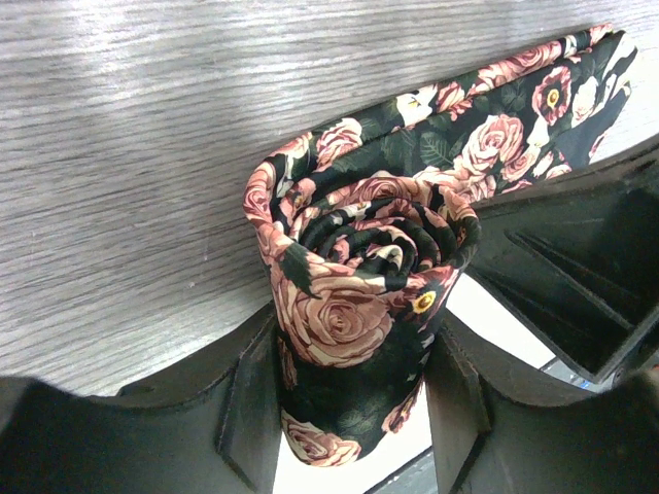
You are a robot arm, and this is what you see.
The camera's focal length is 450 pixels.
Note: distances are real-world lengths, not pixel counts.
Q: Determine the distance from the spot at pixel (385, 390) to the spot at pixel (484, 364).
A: They're about 33 millimetres apart.
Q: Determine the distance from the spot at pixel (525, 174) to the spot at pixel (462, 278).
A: They're about 57 millimetres apart.
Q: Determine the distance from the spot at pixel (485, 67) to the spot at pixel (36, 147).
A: They're about 142 millimetres apart.
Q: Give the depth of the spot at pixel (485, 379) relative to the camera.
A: Approximately 74 millimetres.
